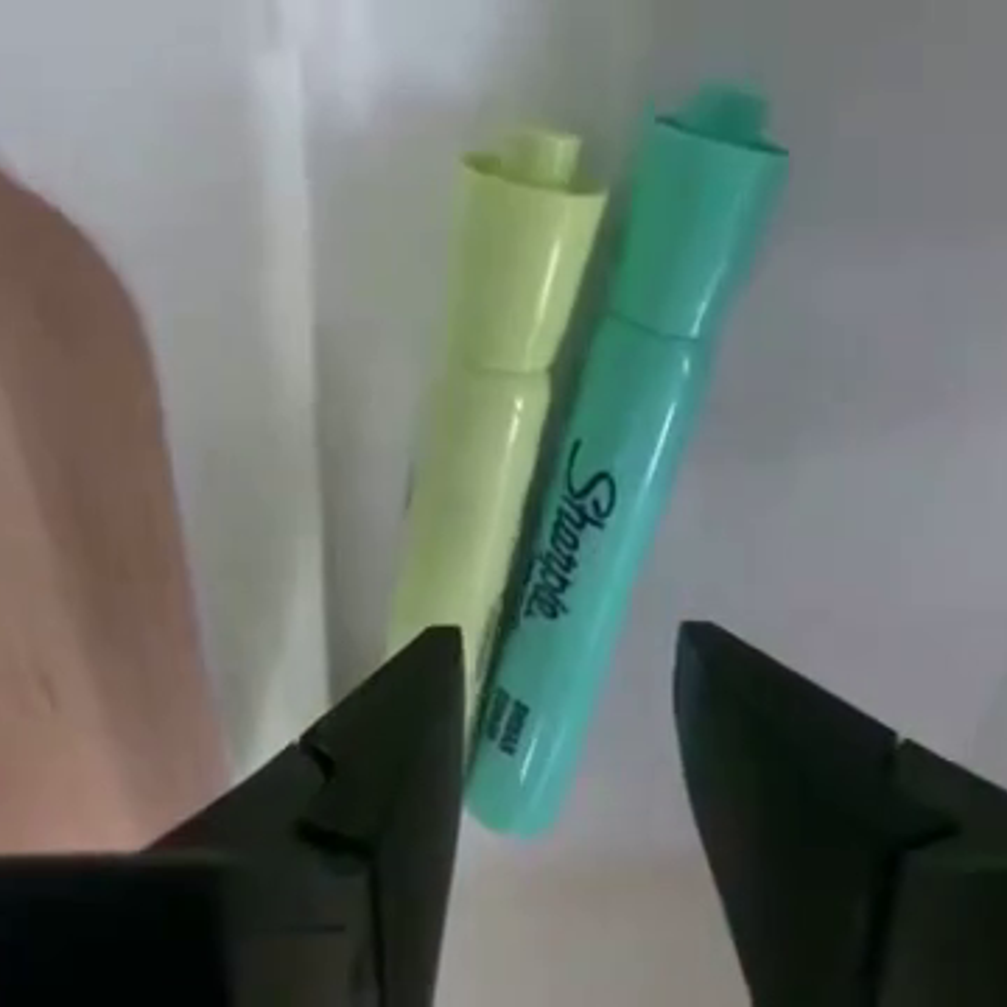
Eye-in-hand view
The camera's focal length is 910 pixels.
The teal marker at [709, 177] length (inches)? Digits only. 4
